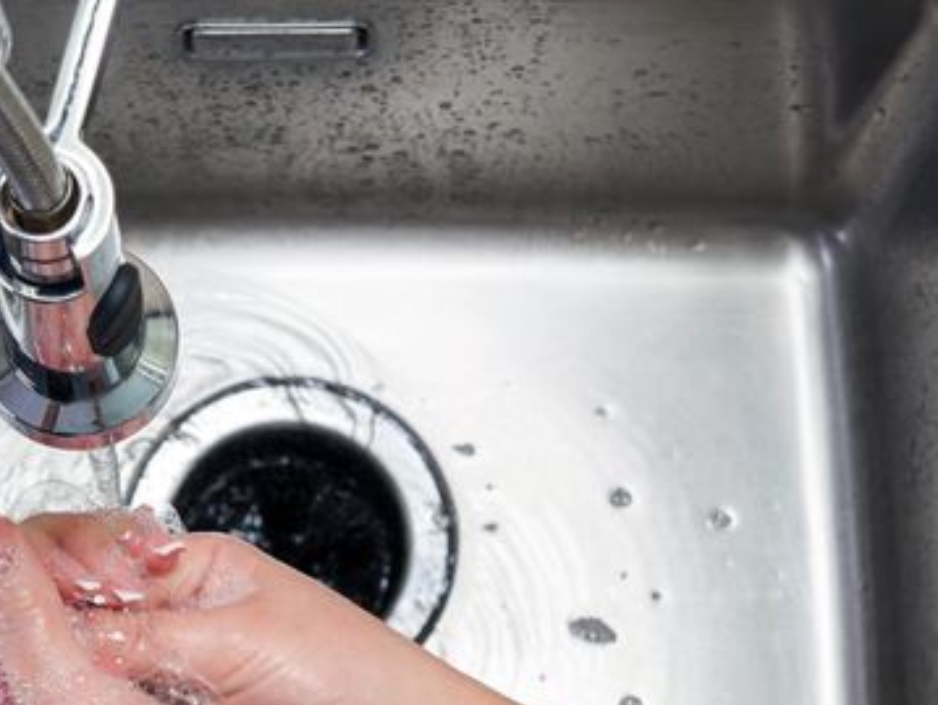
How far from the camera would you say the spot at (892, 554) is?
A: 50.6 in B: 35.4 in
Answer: B
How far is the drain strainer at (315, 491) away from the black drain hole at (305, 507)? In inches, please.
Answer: 0.3 in
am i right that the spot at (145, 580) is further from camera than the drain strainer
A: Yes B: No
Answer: B
